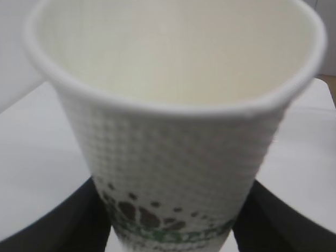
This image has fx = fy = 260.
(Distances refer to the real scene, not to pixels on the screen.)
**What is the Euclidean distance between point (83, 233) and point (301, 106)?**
0.493 meters

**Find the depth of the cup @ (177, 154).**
0.057 meters

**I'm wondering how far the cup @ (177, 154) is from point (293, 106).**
0.492 meters

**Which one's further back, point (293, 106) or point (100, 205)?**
Point (293, 106)

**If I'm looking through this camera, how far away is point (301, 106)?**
0.491 meters

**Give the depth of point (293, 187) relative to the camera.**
0.348 meters

